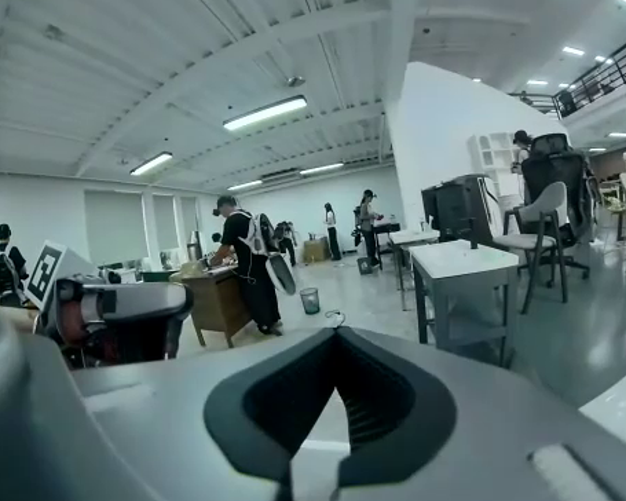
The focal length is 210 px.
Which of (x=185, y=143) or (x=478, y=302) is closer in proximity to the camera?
(x=478, y=302)

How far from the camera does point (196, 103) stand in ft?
7.140

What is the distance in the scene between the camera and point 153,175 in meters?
4.088

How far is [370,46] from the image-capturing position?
5.113 feet

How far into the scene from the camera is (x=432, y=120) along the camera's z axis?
106.68 inches

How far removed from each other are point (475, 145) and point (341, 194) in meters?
3.064

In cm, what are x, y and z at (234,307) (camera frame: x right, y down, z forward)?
(-79.3, 58.3, 205.2)

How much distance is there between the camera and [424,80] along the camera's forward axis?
2674 millimetres

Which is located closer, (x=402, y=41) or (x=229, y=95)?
(x=402, y=41)

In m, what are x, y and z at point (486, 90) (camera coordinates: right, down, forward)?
(3.273, -3.011, 2.437)

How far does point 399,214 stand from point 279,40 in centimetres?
430.2

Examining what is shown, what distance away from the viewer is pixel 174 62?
1.400 m

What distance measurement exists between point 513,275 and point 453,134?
327.5 centimetres

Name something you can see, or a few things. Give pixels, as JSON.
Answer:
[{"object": "chair", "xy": [545, 214]}]

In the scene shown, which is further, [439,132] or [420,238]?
[439,132]

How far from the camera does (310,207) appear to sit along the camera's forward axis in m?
4.995

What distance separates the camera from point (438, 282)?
78.1cm

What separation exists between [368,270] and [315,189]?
2403 millimetres
